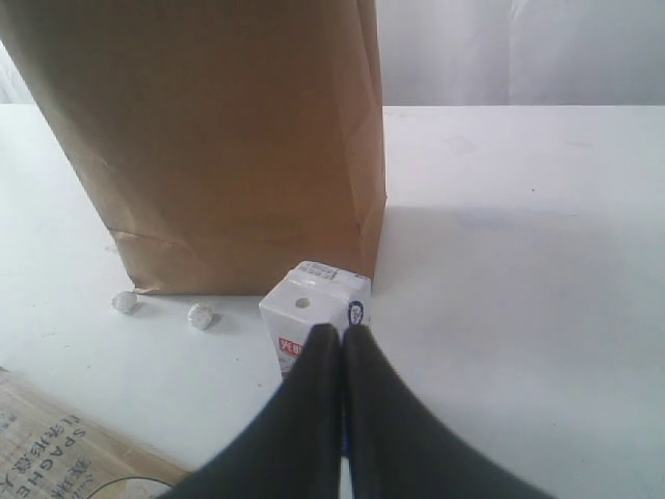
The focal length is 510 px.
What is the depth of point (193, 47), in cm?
27.2
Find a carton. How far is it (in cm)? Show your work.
Pixel: (313, 313)
Opposite edges: (269, 334), (363, 275)
Span in pixels = √((363 − 269)² + (334 − 275)²) = 111 px
True span ≈ 6.0 cm
Distance = focal length × true span / span in pixels = 510 × 6.0 / 111 = 27.6 cm
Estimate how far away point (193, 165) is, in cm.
32.5
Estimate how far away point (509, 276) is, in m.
0.396
